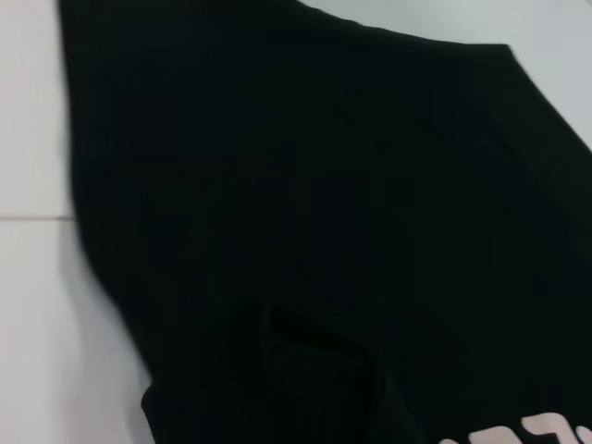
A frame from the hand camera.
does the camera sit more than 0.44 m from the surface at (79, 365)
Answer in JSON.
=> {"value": false}
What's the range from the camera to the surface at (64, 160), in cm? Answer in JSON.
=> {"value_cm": 33.5}
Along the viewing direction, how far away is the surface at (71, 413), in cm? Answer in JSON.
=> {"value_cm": 24.3}
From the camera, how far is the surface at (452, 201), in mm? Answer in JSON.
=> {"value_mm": 438}
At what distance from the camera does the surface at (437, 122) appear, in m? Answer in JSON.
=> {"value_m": 0.505}
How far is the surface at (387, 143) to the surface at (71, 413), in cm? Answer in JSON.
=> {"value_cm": 31.2}
